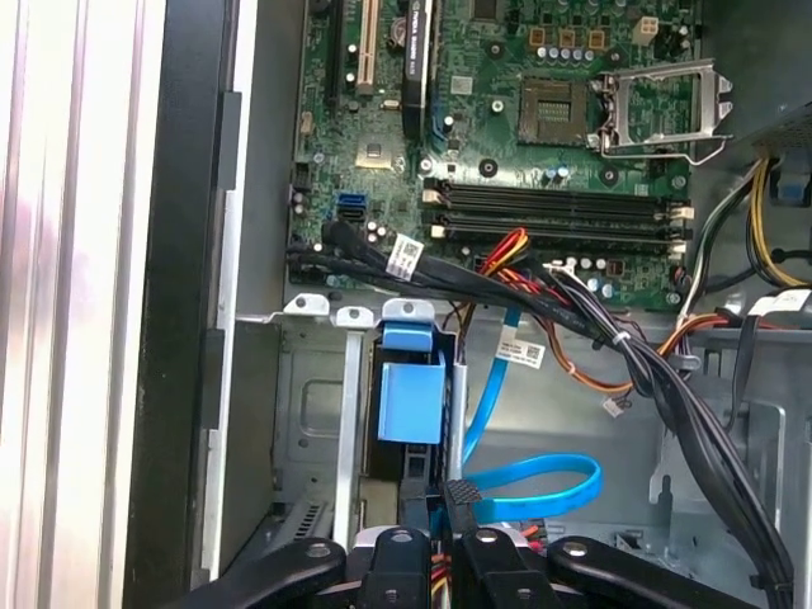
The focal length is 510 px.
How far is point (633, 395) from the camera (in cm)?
32.2
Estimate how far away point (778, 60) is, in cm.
25.0
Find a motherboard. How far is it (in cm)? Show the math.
Location: (463, 121)
Opposite edges: (299, 122), (689, 157)
Span in the image = sqrt((689 - 299)^2 + (157 - 122)^2) = 392 px
True span: about 23.5 cm
Distance = focal length * true span / span in the image = 510 * 23.5 / 392 = 30.6 cm
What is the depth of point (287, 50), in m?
0.28
